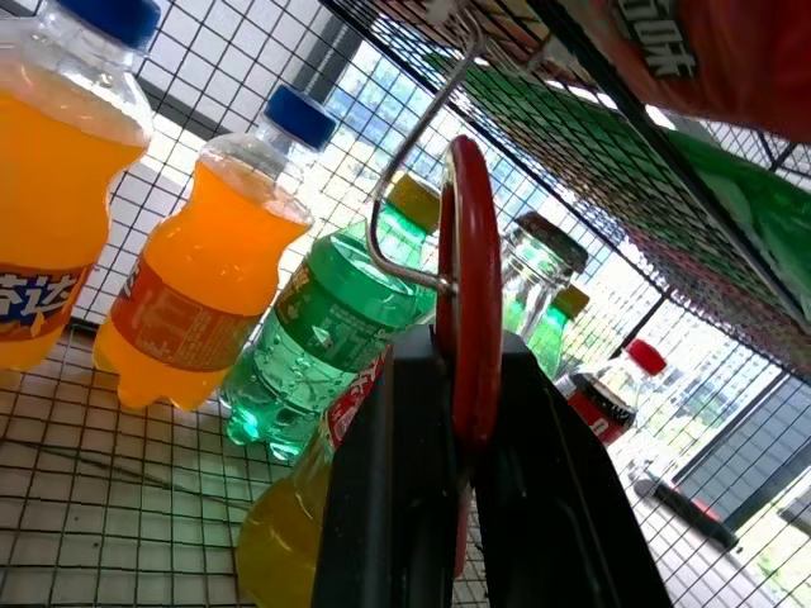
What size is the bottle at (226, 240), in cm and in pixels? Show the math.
Actual size ≈ 17.2 cm
Edges: (127, 406), (311, 101)
Apparent size = √((311 − 127)² + (406 − 101)²) = 356 px
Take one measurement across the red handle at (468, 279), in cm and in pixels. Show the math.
Actual size ≈ 4.1 cm
Edges: (468, 138), (468, 446)
Apparent size = 446 − 138 = 308 px
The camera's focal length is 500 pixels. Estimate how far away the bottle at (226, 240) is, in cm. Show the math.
Depth = focal length × actual size ÷ apparent size = 500 × 17.2 ÷ 356 = 24.2 cm
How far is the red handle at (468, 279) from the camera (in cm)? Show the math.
Depth = focal length × actual size ÷ apparent size = 500 × 4.1 ÷ 308 = 6.7 cm
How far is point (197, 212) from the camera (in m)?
0.225
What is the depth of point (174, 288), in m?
0.225
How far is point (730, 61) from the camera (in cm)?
8.5
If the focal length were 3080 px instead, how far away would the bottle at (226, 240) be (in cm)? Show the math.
Depth = focal length × actual size ÷ apparent size = 3080 × 17.2 ÷ 356 = 148.8 cm
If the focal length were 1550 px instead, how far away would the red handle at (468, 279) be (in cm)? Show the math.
Depth = focal length × actual size ÷ apparent size = 1550 × 4.1 ÷ 308 = 20.6 cm
